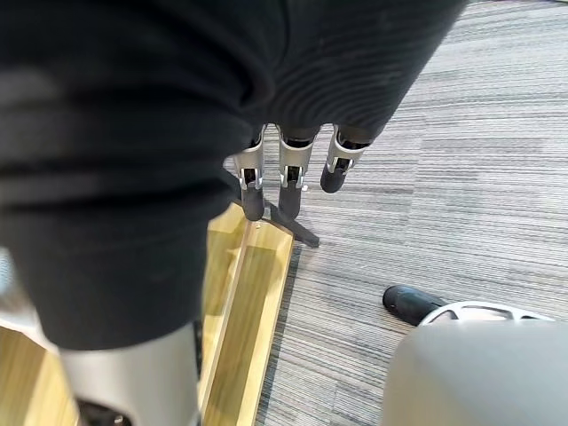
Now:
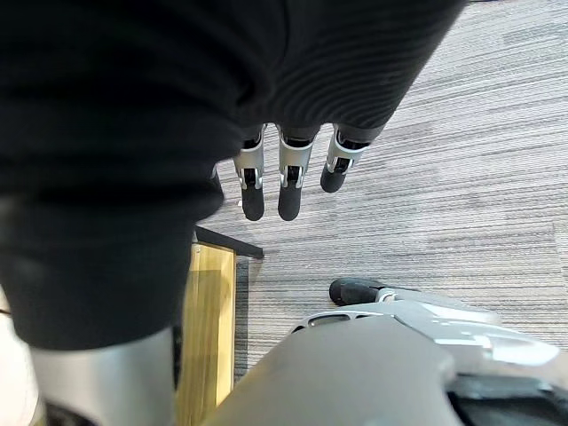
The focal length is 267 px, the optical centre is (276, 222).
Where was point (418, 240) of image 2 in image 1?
[497, 267]
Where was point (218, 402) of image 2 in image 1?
[251, 376]
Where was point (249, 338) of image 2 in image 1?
[287, 323]
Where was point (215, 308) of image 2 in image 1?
[263, 286]
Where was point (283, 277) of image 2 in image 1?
[335, 271]
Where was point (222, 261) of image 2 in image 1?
[279, 242]
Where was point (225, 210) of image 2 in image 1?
hidden
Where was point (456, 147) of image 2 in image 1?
[566, 174]
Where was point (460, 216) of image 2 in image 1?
[553, 252]
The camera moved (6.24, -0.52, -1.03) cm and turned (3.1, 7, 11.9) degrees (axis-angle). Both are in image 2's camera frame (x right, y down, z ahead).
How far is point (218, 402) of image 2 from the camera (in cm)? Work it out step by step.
In image 1: (251, 376)
Lens distortion: small
With the camera's turn undone = (251, 376) rotated by (-3.1, -7, -11.9) degrees = (252, 403)
Shift in x = 252 - 218 = 34 px
Pixels from centre = 252 - 276 = -24 px
Depth = (focal length × move right - pixels from centre × move ahead) / shift = (267 × 6.24 - (-24) × (-1.03)) / 34 = (1666.08 - 24.72) / 34 = 1641.36 / 34 = 48.3 cm
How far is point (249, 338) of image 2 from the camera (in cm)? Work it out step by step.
In image 1: (287, 323)
Lens distortion: small
With the camera's turn undone = (287, 323) rotated by (-3.1, -7, -11.9) degrees = (277, 338)
Shift in x = 277 - 249 = 28 px
Pixels from centre = 277 - 276 = 1 px
Depth = (focal length × move right - pixels from centre × move ahead) / shift = (267 × 6.24 - 1 × (-1.03)) / 28 = (1666.08 - (-1.03)) / 28 = 1667.11 / 28 = 59.5 cm
